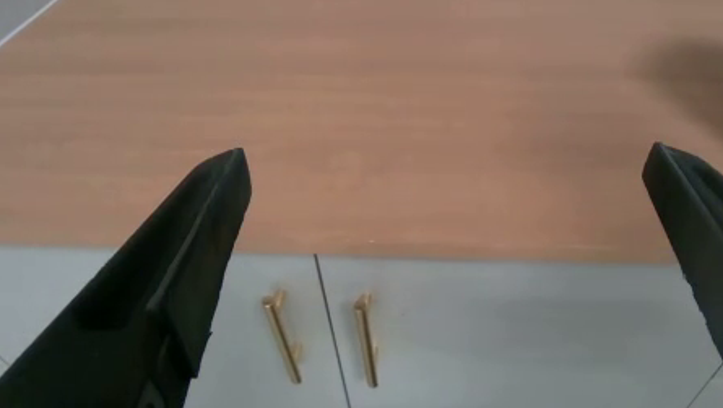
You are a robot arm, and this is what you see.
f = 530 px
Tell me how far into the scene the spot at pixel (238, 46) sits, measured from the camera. Around 66.7 centimeters.
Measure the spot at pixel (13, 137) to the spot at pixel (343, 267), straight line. Around 37.0 centimeters.
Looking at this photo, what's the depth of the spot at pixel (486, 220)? Around 43.7 centimeters.
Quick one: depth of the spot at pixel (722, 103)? Around 53.7 centimeters.
